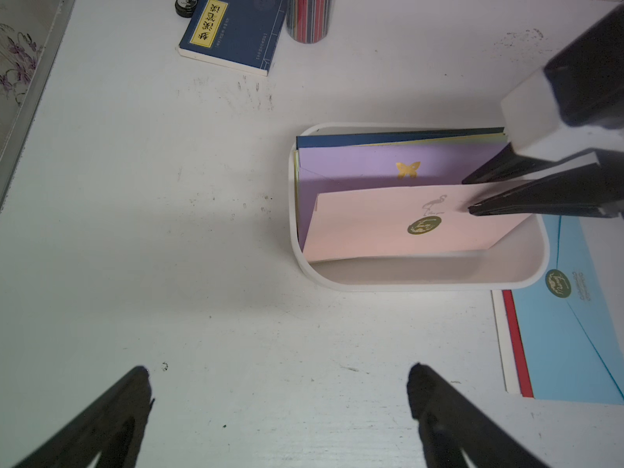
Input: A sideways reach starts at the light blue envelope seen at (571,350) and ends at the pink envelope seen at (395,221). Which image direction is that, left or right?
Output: Left
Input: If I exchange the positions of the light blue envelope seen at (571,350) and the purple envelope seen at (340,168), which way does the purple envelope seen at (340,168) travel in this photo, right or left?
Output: Right
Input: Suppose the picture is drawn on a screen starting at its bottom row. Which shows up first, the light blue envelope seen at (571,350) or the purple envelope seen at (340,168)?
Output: The light blue envelope
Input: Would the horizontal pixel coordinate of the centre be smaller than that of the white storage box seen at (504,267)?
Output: Yes
